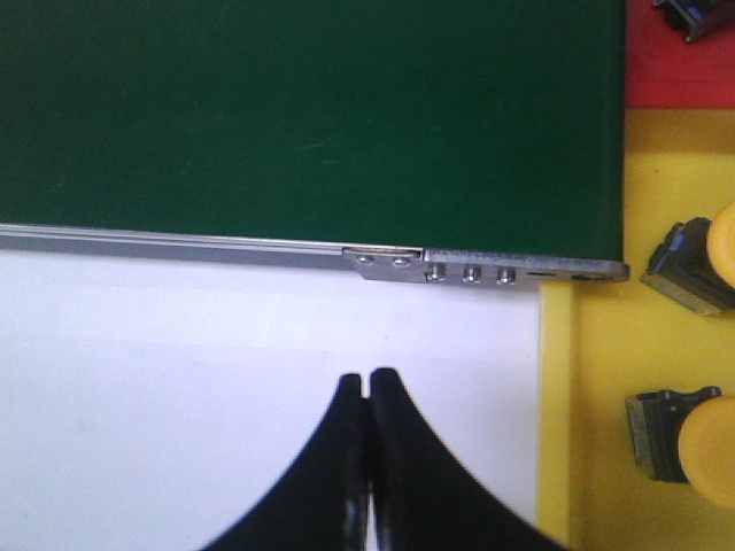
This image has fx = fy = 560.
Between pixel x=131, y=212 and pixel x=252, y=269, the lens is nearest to pixel x=131, y=212.
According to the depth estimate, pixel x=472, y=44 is 24.2 cm from the camera.
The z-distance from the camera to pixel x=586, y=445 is 26.9 cm.
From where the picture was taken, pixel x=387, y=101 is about 24.3 cm away.
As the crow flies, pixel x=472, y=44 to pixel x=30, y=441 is 30.3 cm.
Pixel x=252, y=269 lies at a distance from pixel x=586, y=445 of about 19.1 cm.
